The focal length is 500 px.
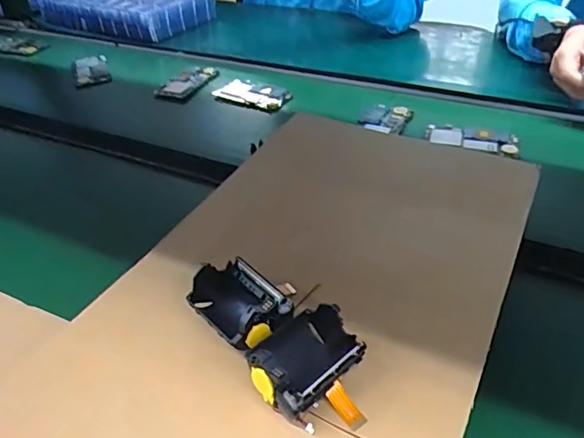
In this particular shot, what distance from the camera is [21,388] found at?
0.384 metres

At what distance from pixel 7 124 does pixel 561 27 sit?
79.6 centimetres

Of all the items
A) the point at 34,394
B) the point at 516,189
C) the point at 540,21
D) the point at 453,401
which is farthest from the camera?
the point at 540,21

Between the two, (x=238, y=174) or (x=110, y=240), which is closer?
(x=238, y=174)

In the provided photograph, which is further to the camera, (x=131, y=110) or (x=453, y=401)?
(x=131, y=110)

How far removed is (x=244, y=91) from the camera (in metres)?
0.801

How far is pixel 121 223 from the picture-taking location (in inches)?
40.40

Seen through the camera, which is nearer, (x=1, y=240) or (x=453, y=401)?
(x=453, y=401)

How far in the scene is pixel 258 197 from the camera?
0.520m

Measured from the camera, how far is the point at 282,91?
2.665 feet

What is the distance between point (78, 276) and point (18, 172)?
0.280 metres

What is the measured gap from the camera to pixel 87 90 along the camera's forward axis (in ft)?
2.702

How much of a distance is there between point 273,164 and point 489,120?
0.350 metres

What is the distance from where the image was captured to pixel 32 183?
710mm

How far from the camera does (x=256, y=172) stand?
1.810 ft

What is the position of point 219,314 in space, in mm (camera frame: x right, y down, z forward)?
(-58, 77, 404)

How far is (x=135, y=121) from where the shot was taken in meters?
0.761

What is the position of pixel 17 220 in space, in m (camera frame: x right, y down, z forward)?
(-0.380, 0.002, 0.697)

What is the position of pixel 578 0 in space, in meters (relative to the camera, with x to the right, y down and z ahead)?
(0.538, -0.410, 0.944)

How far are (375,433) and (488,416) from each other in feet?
0.412

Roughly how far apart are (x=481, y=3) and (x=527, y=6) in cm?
19.4

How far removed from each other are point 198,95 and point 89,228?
0.329m

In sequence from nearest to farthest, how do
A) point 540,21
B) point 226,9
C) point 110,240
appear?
point 540,21
point 110,240
point 226,9
